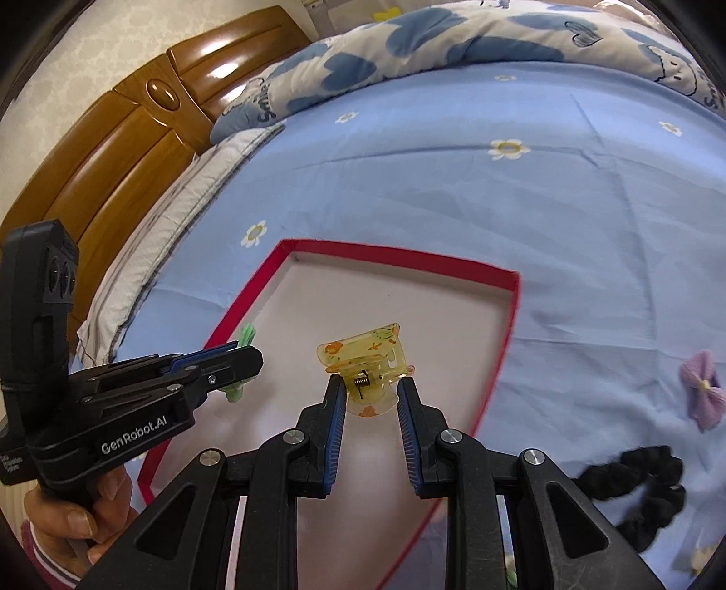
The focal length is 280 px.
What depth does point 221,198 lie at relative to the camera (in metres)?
0.489

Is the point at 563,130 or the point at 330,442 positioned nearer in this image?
the point at 330,442

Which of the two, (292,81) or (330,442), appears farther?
(292,81)

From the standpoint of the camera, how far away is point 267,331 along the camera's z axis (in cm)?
22.9

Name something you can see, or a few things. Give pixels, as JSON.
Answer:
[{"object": "purple bow", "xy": [702, 390]}]

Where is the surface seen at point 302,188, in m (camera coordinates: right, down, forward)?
(-0.089, -0.166, 0.342)

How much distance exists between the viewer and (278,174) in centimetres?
40.8

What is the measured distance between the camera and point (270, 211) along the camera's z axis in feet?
1.133

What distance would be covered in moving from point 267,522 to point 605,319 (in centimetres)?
18.7

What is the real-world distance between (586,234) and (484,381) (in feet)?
0.444

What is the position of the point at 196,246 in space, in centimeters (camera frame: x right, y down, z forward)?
(-29.8, -11.2, 40.8)

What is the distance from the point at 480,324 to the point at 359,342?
0.081 meters

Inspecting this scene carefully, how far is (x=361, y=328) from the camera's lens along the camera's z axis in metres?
0.194

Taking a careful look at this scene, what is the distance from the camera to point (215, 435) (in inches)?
7.49

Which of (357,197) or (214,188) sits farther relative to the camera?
(214,188)

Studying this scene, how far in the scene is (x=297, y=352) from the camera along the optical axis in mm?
204

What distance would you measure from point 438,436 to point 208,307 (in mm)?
302

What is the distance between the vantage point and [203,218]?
1.551ft
